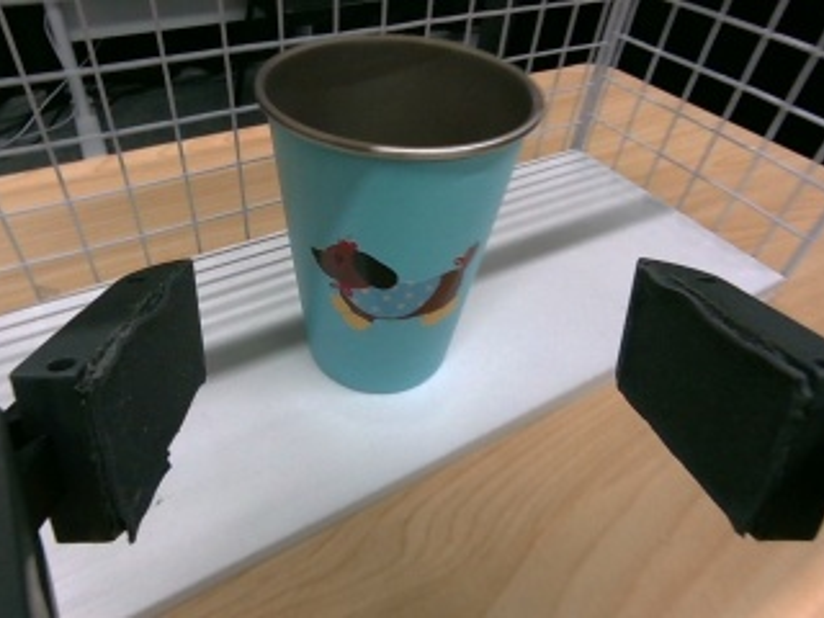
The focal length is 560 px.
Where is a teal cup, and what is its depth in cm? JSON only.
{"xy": [402, 112], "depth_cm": 20.5}
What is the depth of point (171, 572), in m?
0.18
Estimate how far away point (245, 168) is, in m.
0.38
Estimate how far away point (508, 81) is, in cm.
18.0
